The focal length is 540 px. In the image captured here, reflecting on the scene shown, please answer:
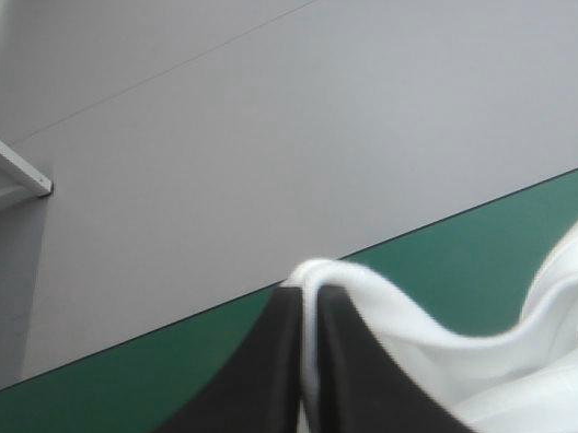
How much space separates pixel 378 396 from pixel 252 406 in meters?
0.02

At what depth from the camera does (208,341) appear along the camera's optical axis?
0.46m

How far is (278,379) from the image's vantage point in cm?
8.1

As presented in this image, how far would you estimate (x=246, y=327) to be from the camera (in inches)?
17.68

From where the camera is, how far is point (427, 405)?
0.240 feet

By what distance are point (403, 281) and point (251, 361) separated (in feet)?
1.13

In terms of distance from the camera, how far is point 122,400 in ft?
1.50

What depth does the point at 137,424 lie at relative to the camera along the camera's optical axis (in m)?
0.44

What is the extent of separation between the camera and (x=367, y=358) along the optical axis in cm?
8.7

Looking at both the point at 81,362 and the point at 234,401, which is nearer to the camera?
the point at 234,401

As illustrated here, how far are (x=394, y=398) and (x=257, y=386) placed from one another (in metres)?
0.02

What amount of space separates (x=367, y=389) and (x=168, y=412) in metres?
0.39

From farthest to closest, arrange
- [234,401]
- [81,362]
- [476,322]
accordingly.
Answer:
[81,362] > [476,322] > [234,401]

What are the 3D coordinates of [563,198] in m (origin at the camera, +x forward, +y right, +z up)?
(0.403, 0.206, 0.014)

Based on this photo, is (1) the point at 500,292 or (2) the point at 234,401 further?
(1) the point at 500,292

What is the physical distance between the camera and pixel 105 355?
491 mm

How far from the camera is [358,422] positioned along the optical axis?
70 mm

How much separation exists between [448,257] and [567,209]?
93 mm

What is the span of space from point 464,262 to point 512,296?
0.139 ft

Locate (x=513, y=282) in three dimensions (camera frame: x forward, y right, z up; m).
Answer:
(0.381, 0.158, -0.046)

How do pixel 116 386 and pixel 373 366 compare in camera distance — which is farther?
pixel 116 386

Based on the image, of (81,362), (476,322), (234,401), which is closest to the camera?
(234,401)

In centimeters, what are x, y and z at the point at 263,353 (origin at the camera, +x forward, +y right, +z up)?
(8.9, -0.4, -2.2)
